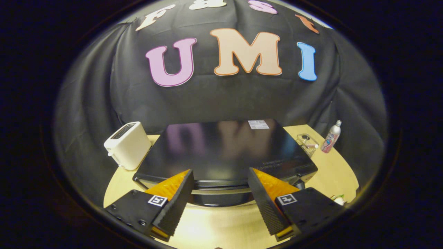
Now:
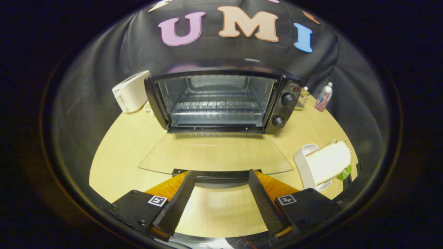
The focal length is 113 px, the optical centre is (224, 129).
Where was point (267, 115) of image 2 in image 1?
hidden
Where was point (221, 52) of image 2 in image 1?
[219, 96]
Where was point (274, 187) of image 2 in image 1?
on the gripper
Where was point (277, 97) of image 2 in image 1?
hidden
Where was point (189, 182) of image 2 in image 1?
on the gripper
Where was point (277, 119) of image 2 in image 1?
hidden
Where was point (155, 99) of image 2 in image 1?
hidden
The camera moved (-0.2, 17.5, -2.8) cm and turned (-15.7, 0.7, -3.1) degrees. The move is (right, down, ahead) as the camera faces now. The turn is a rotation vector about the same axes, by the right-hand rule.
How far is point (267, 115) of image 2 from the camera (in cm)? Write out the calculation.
Match in image 1: hidden, so can't triangulate
Depth: about 27.7 cm
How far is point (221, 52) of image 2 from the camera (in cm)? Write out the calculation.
Match in image 1: (219, 96)
Lens distortion: too large to triangulate
Depth: about 53.0 cm
